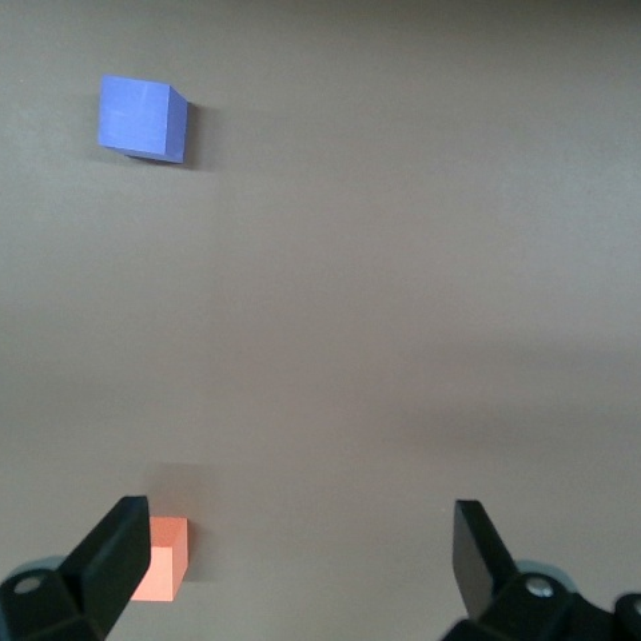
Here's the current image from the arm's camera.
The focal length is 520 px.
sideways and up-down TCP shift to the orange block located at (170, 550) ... Left: 164 millimetres, down: 219 millimetres
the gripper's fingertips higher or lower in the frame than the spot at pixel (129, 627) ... Higher
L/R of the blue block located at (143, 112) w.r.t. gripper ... Left
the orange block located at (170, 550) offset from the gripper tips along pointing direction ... 349 millimetres
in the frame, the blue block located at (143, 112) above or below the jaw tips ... Above
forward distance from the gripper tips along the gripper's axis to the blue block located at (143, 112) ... 318 millimetres
